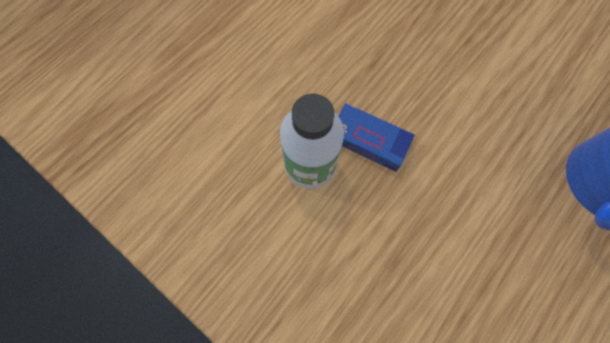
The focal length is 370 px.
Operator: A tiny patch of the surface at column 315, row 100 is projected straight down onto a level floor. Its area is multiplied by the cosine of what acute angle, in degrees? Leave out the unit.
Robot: 0
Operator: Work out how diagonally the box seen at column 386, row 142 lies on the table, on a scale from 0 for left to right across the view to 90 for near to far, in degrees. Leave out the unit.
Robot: 27
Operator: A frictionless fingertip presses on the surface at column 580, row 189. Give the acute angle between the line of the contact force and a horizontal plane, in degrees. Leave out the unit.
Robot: 1
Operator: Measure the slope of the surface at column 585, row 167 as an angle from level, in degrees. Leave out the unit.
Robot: 89
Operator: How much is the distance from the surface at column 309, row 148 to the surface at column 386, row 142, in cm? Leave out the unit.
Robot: 10.6
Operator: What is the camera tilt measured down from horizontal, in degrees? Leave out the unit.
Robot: 72
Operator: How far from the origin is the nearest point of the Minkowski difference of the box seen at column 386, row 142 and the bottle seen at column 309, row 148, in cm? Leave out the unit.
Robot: 0.6
